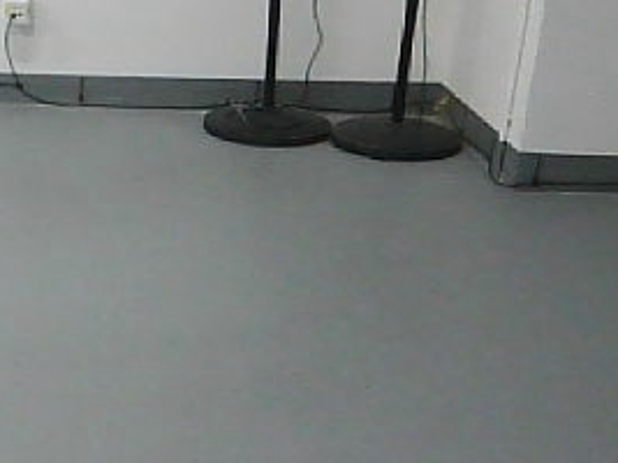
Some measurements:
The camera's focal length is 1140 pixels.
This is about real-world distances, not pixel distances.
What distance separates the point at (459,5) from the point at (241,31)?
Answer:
About 69 cm.
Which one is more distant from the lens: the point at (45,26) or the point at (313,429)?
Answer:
The point at (45,26).
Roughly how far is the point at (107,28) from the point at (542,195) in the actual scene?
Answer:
About 149 cm.
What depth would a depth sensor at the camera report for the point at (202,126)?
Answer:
About 363 cm.
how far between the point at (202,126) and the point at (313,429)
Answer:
About 186 cm.
